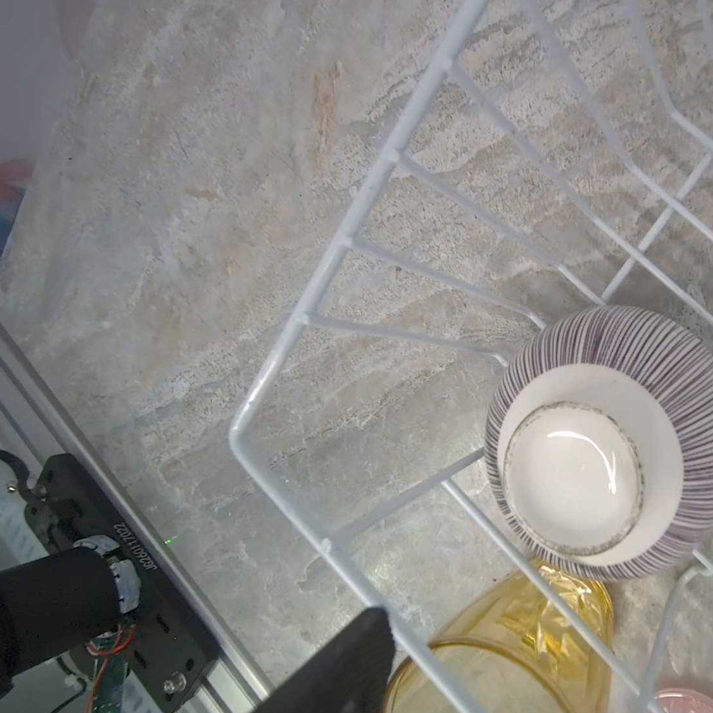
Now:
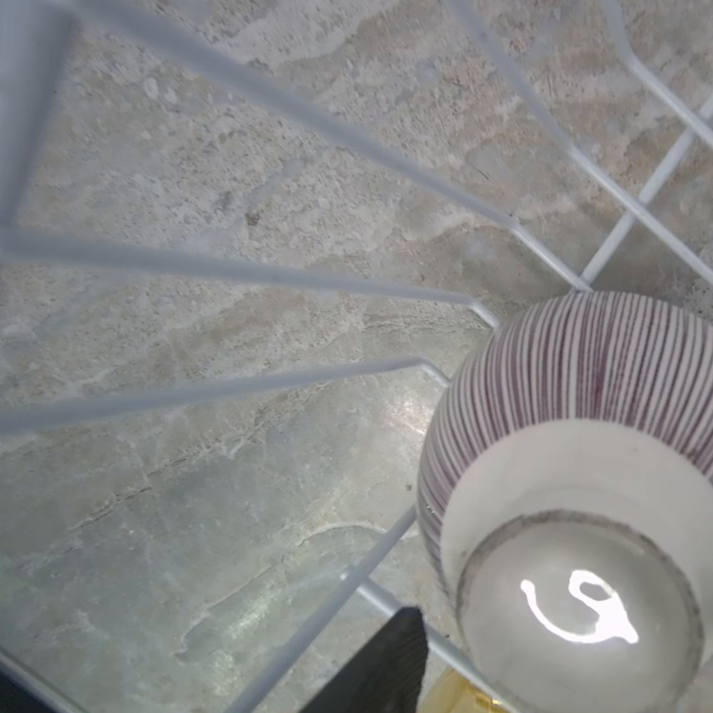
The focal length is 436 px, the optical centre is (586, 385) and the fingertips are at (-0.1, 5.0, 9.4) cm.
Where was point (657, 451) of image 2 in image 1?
[627, 382]
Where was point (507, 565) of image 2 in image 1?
[534, 434]
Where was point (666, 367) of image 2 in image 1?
[639, 338]
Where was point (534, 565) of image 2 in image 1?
[549, 432]
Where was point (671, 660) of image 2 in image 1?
[625, 500]
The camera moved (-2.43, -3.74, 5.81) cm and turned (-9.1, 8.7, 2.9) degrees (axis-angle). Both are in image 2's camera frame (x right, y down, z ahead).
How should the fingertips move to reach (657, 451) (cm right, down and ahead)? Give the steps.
Same point in image 1: (627, 382)
Lens distortion: small
Corrected for the turn = (627, 382) rotated by (9.1, -8.7, -2.9) degrees = (559, 312)
Disparity in y = 312 - 451 = -139 px
Pixels from centre = 312 - 385 = -73 px
Depth = (focal length * move down - pixels from centre * move ahead) / disparity = (436 * (-3.74) - (-73) * 5.81) / (-139) = (-1630.64 - (-424.13)) / (-139) = -1206.51 / (-139) = 8.7 cm
Right of the camera = (x - centre x) * depth / focal length = (657 - 586) * 8.7 / 436 = 1.4 cm
Down from the camera = (y - centre y) * depth / focal length = (451 - 385) * 8.7 / 436 = 1.3 cm
From the fingertips = (right, down, depth) - fingertips = (1.4, 1.3, 8.7) - (-0.1, 5.0, 9.4) = (1.5, -3.7, -0.7) cm
Between the fingers? no
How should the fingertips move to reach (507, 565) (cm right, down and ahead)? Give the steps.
Same point in image 1: (534, 434)
Lens distortion: small
Corrected for the turn = (534, 434) rotated by (9.1, -8.7, -2.9) degrees = (466, 369)
Disparity in y = 369 - 565 = -196 px
Pixels from centre = 369 - 385 = -16 px
Depth = (focal length * move down - pixels from centre * move ahead) / disparity = (436 * (-3.74) - (-16) * 5.81) / (-196) = (-1630.64 - (-92.96)) / (-196) = -1537.68 / (-196) = 7.8 cm
Right of the camera: about -1.4 cm
Down from the camera: about 3.0 cm
From the fingertips = (right, down, depth) - fingertips = (-1.4, 3.0, 7.8) - (-0.1, 5.0, 9.4) = (-1.3, -2.0, -1.6) cm
Between the fingers? no
